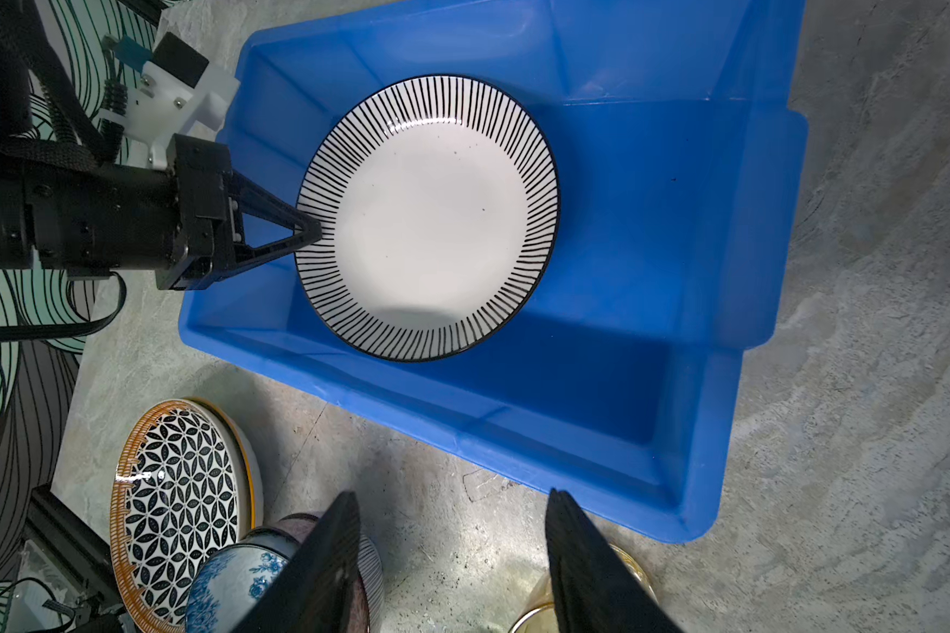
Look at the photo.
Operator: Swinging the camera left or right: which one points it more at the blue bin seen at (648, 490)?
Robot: right
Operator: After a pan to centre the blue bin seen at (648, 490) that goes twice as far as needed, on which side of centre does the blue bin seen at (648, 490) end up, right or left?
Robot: left
